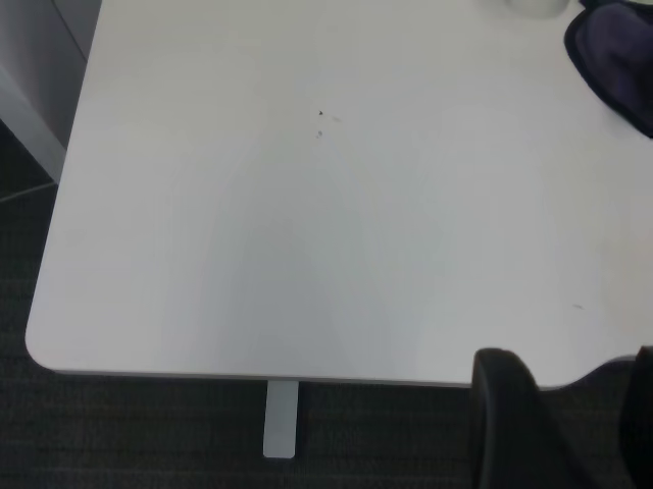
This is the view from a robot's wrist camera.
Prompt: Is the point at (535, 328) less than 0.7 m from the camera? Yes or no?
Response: Yes

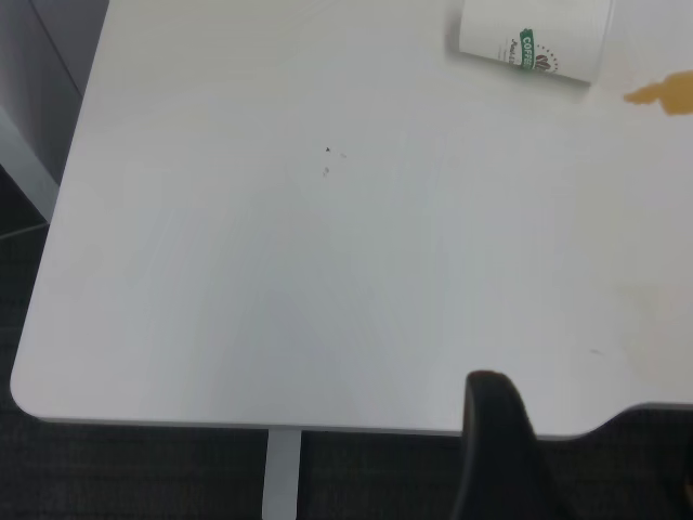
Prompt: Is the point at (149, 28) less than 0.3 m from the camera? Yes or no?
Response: No

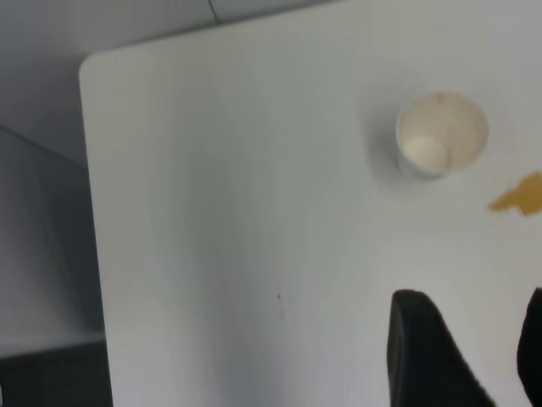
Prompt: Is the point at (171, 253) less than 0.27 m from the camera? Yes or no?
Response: No

